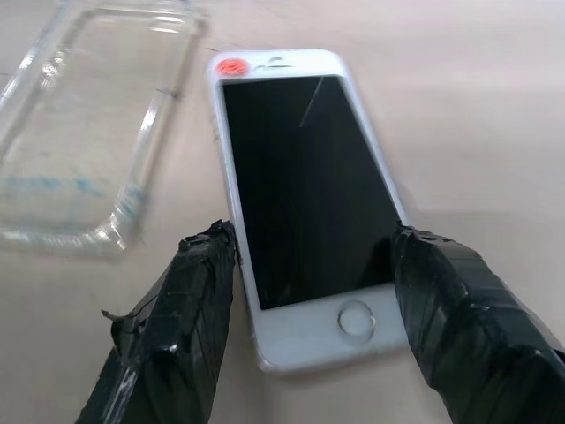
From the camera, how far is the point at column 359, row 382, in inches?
Approx. 3.5 in
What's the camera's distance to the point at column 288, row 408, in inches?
Approx. 3.4 in
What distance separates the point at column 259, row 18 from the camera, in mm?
Approx. 162 mm
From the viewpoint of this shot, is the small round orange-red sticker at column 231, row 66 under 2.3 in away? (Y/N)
N
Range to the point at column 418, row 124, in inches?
Approx. 5.4 in
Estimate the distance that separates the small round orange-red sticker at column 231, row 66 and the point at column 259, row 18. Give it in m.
Approx. 0.038 m
